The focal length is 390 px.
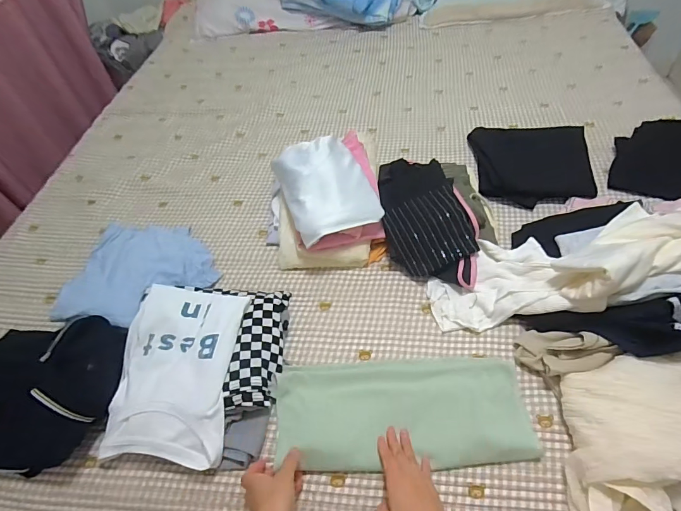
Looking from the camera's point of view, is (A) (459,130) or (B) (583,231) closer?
(B) (583,231)

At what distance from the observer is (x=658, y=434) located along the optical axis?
49.3 centimetres

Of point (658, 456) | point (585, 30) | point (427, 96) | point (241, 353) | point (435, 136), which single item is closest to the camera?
point (658, 456)

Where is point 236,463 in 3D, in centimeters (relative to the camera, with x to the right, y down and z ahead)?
(-15.7, 31.6, 59.3)

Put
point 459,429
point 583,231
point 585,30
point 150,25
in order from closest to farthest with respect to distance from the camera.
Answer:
point 459,429 → point 583,231 → point 585,30 → point 150,25

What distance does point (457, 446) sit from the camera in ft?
1.897

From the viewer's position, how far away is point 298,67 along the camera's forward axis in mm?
1439

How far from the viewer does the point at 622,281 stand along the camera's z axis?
1.909 feet

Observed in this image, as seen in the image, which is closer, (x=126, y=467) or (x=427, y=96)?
(x=126, y=467)

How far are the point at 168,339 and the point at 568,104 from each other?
1242 millimetres

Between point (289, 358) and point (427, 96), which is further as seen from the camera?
point (427, 96)

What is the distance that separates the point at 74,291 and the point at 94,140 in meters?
0.685

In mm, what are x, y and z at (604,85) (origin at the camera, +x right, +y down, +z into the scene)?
(814, -523, 1169)

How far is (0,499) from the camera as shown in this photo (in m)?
0.629

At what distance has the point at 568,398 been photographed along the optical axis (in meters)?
0.574

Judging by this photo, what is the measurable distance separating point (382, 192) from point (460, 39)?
951mm

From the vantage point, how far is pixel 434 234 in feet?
2.536

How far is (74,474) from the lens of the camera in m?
0.625

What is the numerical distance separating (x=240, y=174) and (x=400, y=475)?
0.852 metres

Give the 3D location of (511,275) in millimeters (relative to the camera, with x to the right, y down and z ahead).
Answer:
(322, 37, 719)

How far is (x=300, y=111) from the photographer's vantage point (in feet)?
4.110

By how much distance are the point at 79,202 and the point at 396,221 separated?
0.864 m

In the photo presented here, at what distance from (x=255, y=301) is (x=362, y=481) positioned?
1.161 ft
